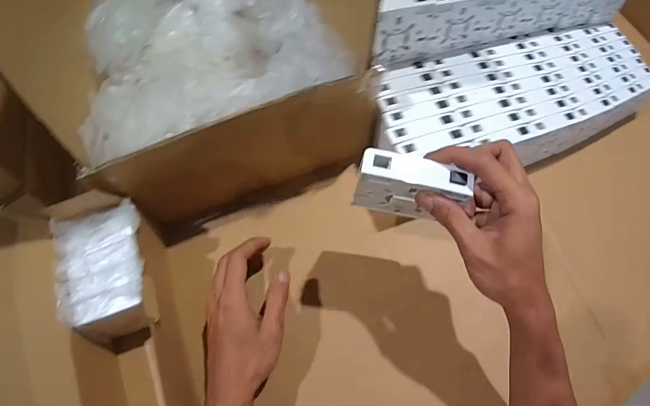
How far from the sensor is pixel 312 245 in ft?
1.471

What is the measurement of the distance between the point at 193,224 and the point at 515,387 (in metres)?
0.382

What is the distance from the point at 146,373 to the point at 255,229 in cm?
20.8

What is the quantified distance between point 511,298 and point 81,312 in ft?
1.200

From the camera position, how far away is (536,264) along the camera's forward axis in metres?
0.258

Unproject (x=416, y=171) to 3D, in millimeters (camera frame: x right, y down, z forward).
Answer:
(66, -23, 282)

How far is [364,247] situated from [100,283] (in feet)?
0.986

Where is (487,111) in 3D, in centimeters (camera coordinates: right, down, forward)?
(18.5, -10.8, 42.3)

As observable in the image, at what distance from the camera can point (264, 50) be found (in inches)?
19.18

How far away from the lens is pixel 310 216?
46.2 cm

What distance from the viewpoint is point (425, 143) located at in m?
0.400

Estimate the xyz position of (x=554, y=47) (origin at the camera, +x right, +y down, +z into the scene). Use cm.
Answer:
(33.5, -24.1, 48.4)

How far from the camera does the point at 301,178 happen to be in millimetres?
467

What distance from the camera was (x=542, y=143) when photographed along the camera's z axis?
45.2cm

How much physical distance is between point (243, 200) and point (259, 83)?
0.140 metres

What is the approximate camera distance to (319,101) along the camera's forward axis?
14.35 inches

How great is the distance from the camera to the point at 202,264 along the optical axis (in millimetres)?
426
